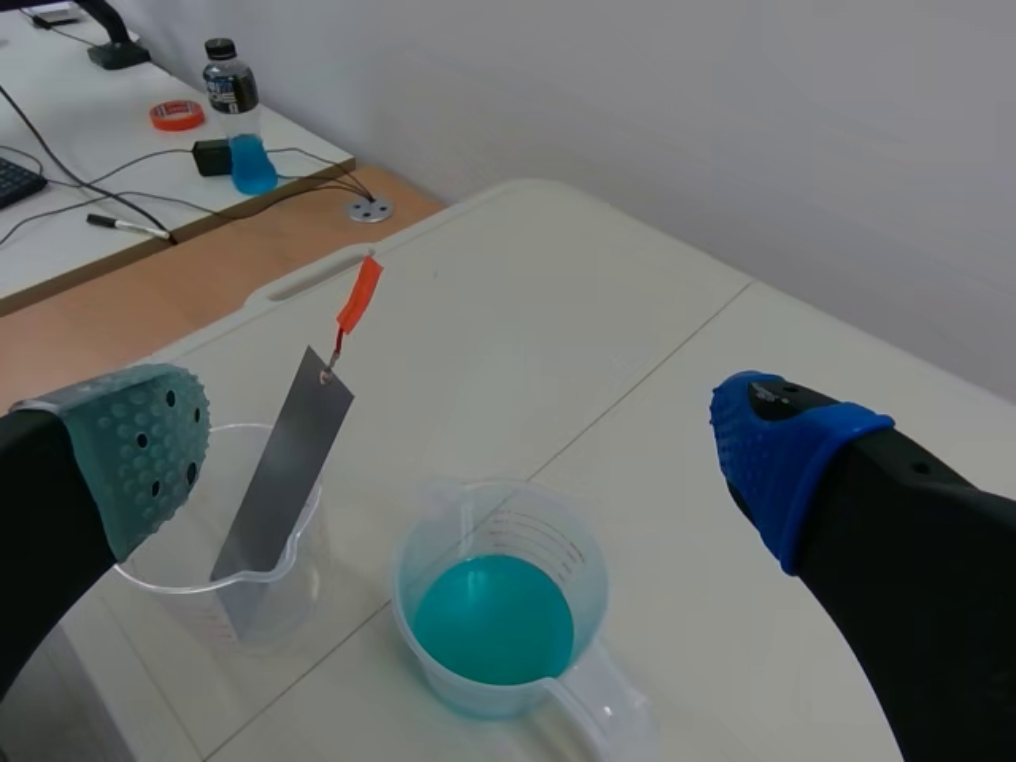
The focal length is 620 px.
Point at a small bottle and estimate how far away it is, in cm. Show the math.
Location: (230, 83)
Endpoints: (219, 39), (258, 194)
Apparent size = sqrt((258 - 219)^2 + (194 - 39)^2) = 160 px
Physical size ≈ 22.6 cm
Depth = focal length * physical size / apparent size = 620 * 22.6 / 160 = 87.6 cm
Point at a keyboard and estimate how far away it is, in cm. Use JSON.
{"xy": [26, 183], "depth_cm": 95.3}
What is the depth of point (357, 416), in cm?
42.7
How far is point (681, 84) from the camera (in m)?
0.649
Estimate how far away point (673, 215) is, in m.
0.739
